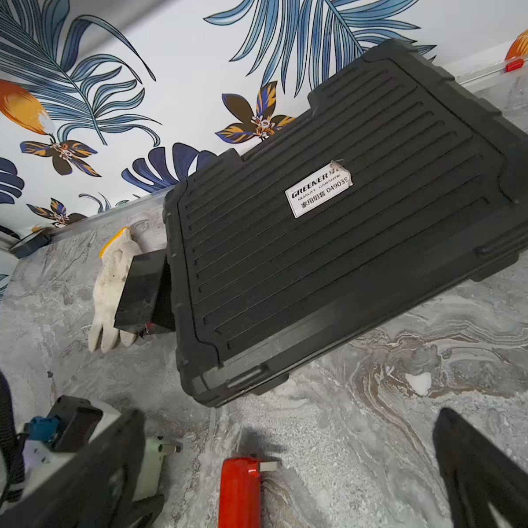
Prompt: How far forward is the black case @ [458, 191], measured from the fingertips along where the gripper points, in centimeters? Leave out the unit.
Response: 17.6

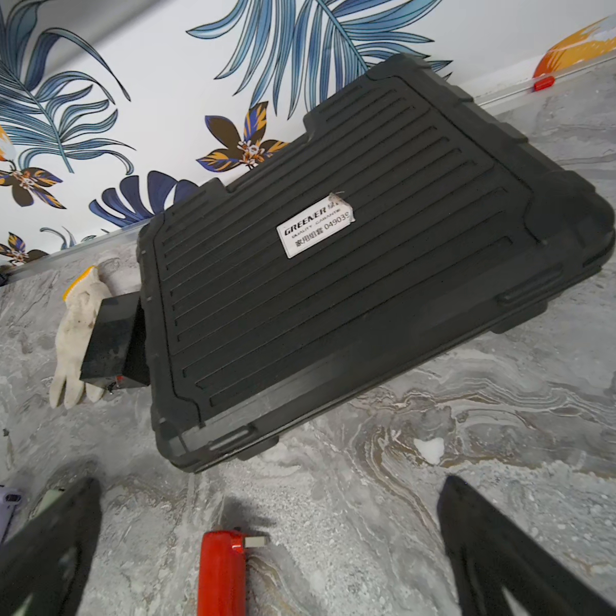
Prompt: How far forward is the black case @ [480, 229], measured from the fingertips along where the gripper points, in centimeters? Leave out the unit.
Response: 17.7

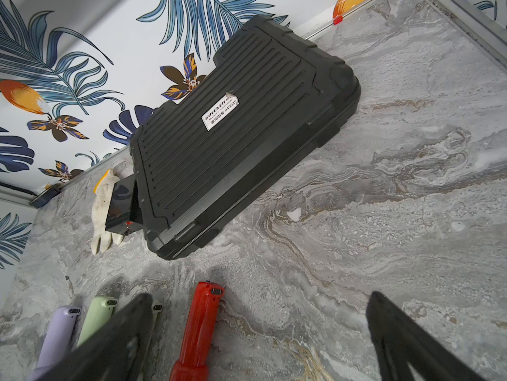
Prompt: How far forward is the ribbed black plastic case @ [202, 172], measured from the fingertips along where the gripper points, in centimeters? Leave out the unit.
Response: 22.6

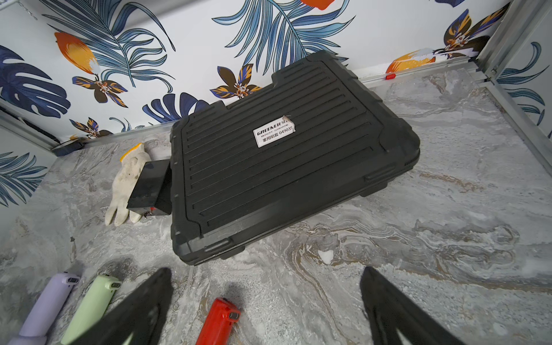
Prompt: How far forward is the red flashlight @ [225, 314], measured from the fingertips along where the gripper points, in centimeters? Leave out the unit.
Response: 8.0

